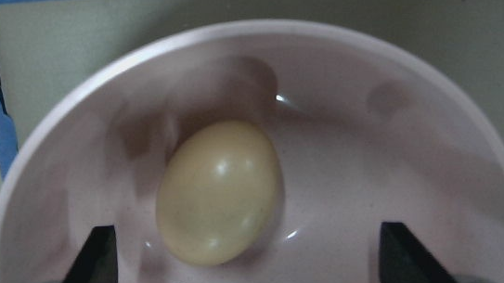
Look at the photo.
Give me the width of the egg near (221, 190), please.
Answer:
roughly 4.1 centimetres
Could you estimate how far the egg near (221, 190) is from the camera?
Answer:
That's 14.7 centimetres.
